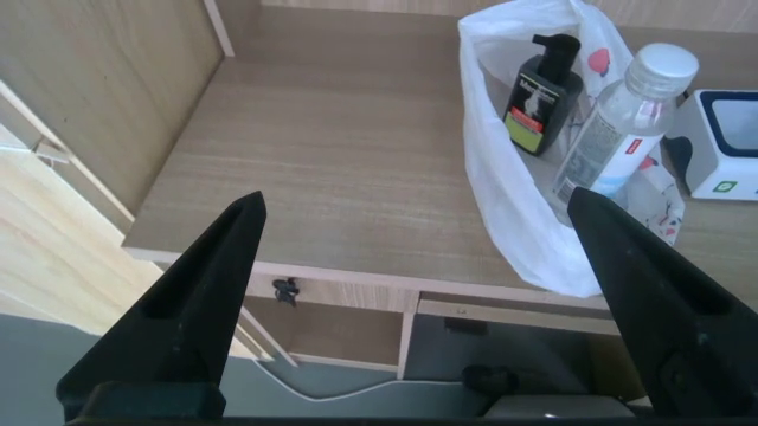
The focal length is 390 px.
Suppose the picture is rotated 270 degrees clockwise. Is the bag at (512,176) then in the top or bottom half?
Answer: top
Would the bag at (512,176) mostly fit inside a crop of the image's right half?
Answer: yes
